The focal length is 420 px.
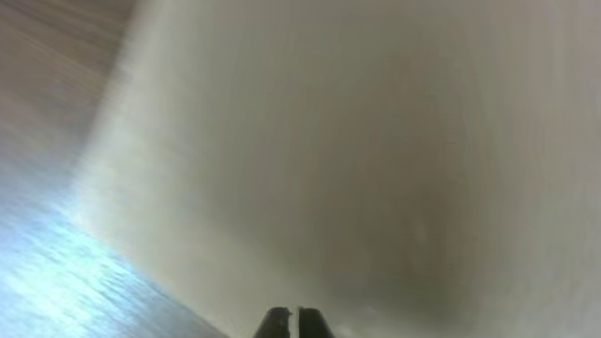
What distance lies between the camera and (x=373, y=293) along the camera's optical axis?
0.683 feet

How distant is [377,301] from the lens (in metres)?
0.21

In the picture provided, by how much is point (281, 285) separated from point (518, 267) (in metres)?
0.12

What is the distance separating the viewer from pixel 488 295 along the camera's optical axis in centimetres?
19.0

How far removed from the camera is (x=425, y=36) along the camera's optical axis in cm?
20.0

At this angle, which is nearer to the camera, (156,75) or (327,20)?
(327,20)

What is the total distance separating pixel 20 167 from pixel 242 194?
0.18 m

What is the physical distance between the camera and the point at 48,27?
284mm

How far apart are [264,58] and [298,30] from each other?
24mm

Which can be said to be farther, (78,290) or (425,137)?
(78,290)

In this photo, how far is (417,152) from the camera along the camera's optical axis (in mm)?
201

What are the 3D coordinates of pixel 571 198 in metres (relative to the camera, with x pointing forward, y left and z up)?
(0.179, -0.115, -0.013)

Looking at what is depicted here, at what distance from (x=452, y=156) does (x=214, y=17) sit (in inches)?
5.96

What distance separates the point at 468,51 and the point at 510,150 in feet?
0.16

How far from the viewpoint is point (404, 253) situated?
0.20 m

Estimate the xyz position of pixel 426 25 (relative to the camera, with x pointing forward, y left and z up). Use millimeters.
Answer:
(200, -60, 68)

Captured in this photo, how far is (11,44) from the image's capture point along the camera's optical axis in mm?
296

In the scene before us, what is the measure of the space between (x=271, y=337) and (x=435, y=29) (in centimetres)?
17.1

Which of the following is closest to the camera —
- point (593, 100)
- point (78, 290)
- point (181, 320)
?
point (593, 100)

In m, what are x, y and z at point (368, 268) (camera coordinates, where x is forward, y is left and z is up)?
(0.209, -0.034, -0.050)

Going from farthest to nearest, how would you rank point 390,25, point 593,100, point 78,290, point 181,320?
point 78,290
point 181,320
point 390,25
point 593,100

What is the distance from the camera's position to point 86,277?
27.2cm

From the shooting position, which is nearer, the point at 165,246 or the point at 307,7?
the point at 307,7
